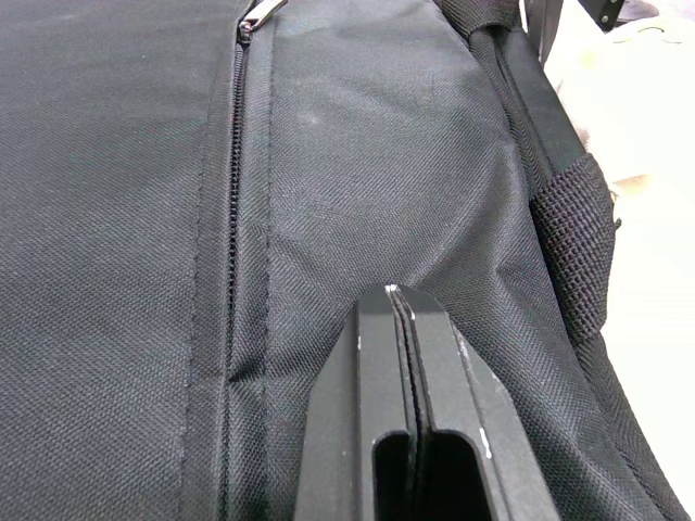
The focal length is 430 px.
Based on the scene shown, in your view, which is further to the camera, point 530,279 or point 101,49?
point 101,49

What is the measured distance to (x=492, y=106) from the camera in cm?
14.4

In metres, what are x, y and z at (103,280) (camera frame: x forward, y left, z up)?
(0.100, 0.057, -0.005)

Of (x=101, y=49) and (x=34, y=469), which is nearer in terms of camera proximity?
(x=34, y=469)

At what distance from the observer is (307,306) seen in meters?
0.097

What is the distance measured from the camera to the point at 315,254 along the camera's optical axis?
10.5 cm

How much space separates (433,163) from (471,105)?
3.1cm

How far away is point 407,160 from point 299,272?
0.050 metres

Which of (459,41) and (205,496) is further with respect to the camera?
(459,41)

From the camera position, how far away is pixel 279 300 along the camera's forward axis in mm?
96

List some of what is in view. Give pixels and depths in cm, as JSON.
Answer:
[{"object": "ribbed webbing handle", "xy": [572, 233], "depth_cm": 10.4}]

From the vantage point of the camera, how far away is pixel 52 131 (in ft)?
0.436

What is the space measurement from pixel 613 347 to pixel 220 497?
0.096 metres

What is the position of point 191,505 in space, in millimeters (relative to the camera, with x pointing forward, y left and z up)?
(74, 27, -43)

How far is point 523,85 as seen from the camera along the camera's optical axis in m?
0.151

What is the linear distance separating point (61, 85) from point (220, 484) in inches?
5.88

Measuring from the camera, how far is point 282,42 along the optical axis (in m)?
0.155

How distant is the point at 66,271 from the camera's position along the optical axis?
102 millimetres
